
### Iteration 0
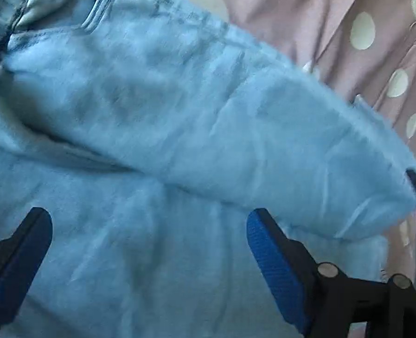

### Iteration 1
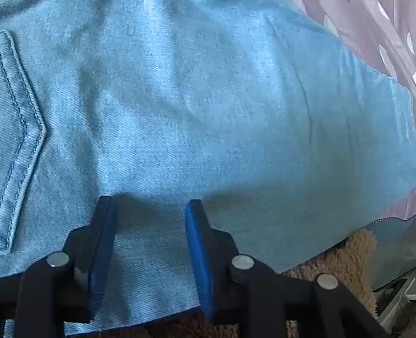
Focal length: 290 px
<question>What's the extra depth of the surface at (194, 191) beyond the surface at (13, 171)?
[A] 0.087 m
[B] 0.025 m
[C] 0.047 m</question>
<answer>C</answer>
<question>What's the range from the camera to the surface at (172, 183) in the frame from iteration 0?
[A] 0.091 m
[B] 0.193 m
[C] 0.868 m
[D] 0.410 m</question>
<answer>B</answer>
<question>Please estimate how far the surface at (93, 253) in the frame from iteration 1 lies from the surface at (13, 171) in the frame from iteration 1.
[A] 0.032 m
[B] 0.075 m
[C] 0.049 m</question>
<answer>C</answer>
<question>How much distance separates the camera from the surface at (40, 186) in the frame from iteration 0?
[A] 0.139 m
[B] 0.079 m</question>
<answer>A</answer>
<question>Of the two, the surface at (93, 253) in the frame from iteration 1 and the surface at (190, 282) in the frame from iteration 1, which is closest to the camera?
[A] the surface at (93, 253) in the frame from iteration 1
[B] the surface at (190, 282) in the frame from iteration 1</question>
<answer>A</answer>
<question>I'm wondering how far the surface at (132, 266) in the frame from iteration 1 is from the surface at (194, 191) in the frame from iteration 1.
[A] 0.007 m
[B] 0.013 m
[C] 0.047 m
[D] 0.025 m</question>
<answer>C</answer>
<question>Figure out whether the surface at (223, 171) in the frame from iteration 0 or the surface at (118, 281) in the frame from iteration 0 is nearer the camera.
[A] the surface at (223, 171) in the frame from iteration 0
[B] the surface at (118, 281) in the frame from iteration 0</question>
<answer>B</answer>
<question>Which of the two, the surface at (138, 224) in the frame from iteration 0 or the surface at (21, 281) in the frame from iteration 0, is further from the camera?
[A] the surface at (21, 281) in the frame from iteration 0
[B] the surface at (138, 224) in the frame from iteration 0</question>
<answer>B</answer>
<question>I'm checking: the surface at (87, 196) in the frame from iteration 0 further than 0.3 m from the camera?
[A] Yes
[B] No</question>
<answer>B</answer>
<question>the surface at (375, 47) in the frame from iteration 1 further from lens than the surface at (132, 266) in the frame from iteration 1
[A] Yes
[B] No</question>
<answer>A</answer>
